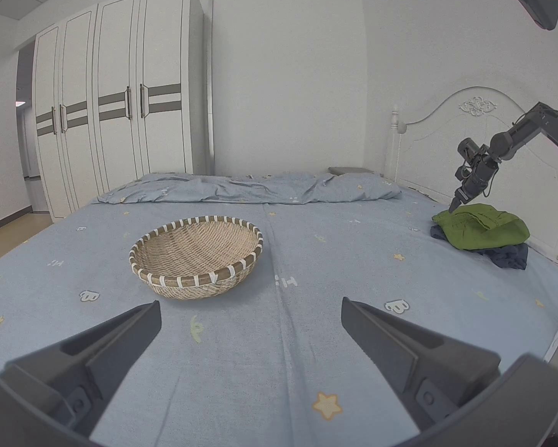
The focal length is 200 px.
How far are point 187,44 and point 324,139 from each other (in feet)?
4.714

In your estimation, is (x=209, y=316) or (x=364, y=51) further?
(x=364, y=51)

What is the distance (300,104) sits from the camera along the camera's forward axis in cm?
167.6

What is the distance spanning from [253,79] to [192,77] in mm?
616

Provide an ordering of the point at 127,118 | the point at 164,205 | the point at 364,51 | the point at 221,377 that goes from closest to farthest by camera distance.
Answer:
the point at 221,377, the point at 164,205, the point at 127,118, the point at 364,51

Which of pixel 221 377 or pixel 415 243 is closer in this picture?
pixel 221 377

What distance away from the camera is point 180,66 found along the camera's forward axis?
974mm

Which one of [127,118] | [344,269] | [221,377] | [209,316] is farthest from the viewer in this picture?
[127,118]

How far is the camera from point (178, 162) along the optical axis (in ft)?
4.073

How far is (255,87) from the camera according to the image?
5.079ft

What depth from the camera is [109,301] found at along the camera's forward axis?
0.952ft

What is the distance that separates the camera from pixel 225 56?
4.515ft

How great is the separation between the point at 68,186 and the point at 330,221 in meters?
1.995

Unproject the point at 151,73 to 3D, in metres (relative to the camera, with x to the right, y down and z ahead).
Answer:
(-0.831, -1.001, 0.949)

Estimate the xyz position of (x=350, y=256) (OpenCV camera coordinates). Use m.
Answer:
(0.185, 0.086, 0.511)

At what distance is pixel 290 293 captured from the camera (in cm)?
38.0

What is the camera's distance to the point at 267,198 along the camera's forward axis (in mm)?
881

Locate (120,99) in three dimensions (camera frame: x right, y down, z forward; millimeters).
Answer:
(-1085, -857, 962)

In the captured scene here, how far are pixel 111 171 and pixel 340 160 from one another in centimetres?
206.6

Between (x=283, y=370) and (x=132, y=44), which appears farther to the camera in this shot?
(x=132, y=44)

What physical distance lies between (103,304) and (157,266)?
0.475ft

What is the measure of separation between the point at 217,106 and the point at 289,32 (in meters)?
0.987

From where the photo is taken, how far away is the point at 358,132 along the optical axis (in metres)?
1.871
